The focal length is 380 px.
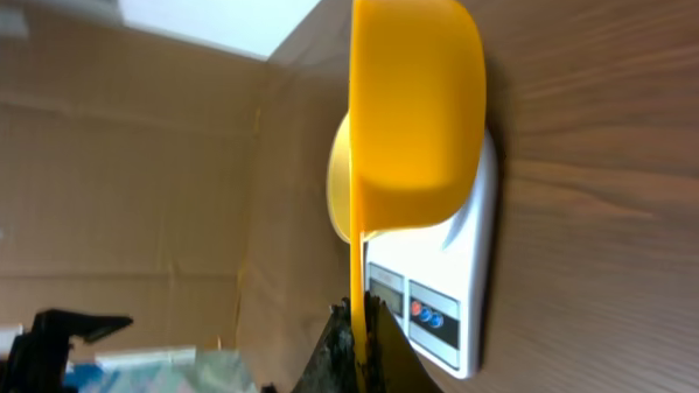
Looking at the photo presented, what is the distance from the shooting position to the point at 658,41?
201mm

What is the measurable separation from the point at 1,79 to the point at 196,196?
464 millimetres

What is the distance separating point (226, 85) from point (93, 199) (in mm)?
429

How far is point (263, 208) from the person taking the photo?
916mm

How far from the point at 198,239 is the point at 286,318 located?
1.431ft

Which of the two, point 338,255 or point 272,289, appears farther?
point 272,289

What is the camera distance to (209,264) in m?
1.014

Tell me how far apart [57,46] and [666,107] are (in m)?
1.091

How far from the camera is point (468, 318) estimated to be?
0.907 feet

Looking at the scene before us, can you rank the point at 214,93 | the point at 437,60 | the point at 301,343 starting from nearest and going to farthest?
the point at 437,60
the point at 301,343
the point at 214,93

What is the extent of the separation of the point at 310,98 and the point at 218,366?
31.73 inches

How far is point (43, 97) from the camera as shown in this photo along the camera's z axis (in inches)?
33.00

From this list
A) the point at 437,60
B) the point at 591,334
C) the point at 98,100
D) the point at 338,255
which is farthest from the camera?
the point at 98,100

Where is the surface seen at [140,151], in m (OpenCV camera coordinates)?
(-0.514, -0.112, 0.928)

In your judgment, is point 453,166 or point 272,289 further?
point 272,289

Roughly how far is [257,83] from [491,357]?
3.115 feet

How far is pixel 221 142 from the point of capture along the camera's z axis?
39.76 inches

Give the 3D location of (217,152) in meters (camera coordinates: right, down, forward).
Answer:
(-0.351, -0.118, 1.008)

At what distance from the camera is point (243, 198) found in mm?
1041

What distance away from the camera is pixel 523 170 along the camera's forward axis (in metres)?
0.269

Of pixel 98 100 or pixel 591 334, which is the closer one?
pixel 591 334

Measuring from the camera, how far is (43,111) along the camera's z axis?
2.752ft

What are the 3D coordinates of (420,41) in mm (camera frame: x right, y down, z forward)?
(17, -38, 92)
